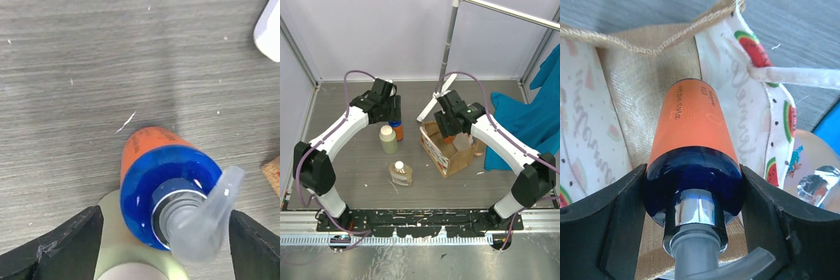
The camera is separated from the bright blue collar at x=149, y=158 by 15 centimetres.
